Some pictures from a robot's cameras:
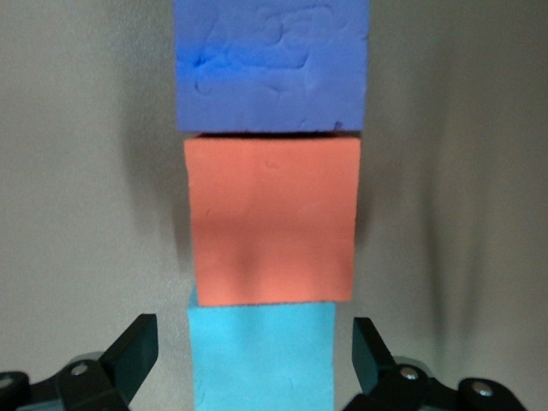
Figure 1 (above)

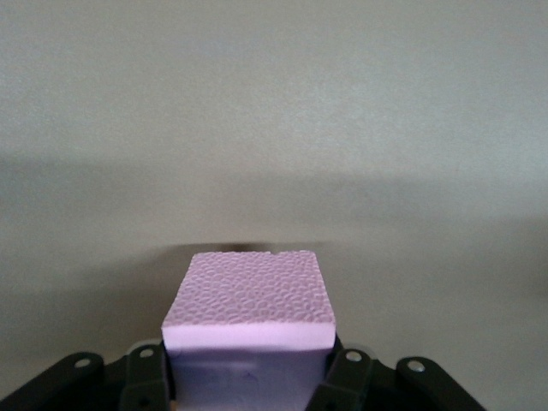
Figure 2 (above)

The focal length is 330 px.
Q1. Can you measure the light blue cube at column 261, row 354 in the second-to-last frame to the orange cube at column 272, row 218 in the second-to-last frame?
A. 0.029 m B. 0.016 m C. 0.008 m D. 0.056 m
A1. D

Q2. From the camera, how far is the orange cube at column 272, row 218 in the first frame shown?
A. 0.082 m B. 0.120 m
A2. B

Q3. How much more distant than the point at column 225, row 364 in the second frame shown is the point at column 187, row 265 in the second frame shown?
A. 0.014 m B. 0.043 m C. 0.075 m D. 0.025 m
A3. C

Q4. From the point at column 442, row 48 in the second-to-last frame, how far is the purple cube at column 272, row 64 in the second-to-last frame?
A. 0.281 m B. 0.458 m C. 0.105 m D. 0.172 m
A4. C

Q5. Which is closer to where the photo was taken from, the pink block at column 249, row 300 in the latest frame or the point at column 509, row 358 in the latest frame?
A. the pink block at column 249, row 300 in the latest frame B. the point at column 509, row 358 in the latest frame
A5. A

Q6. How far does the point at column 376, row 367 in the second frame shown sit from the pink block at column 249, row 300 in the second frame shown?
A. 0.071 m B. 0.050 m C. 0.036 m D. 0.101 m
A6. B

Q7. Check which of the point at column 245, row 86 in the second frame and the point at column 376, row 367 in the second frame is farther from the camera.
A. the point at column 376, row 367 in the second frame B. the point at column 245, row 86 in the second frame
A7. B

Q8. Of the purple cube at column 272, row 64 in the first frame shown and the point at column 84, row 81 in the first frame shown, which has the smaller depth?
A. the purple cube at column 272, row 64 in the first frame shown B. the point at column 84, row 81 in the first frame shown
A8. A

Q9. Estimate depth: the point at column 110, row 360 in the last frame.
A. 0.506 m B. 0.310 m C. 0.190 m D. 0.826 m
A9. C

